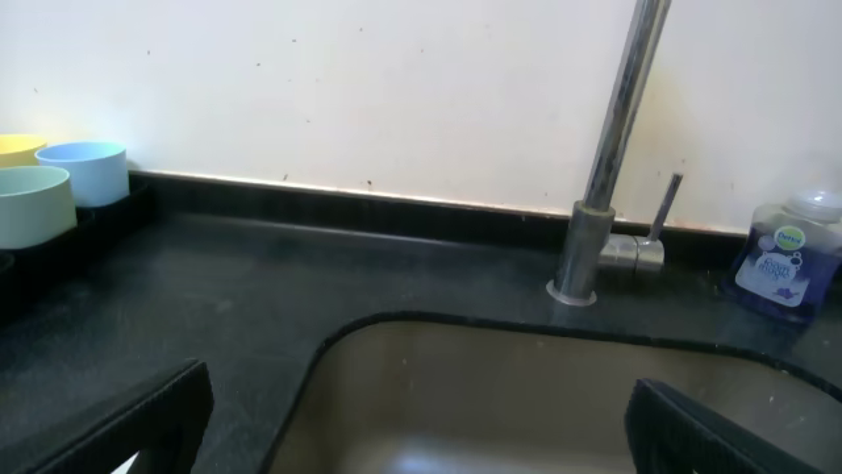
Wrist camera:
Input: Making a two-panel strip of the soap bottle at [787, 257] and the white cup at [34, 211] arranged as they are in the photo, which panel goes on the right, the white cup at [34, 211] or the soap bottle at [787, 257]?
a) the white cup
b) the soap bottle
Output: b)
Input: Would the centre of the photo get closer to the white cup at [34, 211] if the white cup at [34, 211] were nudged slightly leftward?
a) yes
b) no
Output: b)
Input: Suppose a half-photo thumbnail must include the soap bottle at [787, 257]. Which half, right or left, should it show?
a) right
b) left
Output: a)
